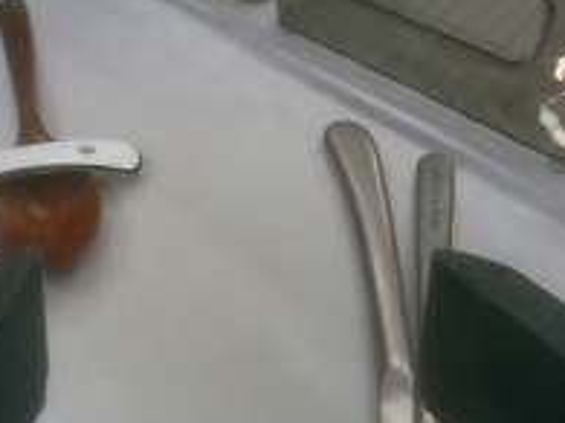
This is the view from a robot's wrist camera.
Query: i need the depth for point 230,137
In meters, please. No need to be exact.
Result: It's roughly 0.26 m from the lens.
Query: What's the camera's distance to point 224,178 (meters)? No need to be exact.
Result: Roughly 0.25 m from the viewpoint.
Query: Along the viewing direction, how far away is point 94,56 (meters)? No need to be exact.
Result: Approximately 0.29 m.
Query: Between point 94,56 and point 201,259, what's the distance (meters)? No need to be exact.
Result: Somewhere around 0.13 m.
